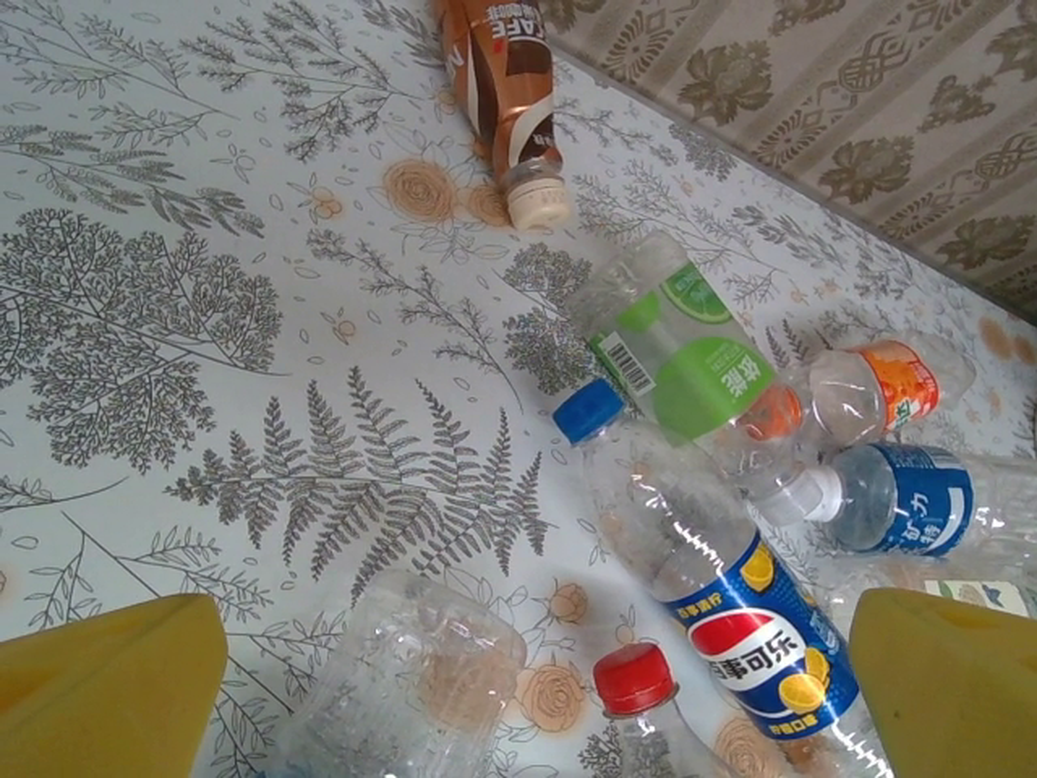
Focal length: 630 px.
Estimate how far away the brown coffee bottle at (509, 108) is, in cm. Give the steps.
Physical size: about 4.8 cm
Edges: (467, 118), (552, 99)
Size in pixels = sqrt((552 - 467)^2 + (118 - 99)^2) = 87 px
Depth = focal length * physical size / size in pixels = 630 * 4.8 / 87 = 34.8 cm
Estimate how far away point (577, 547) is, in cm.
29.9
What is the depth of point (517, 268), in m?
0.342
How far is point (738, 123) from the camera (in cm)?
48.4
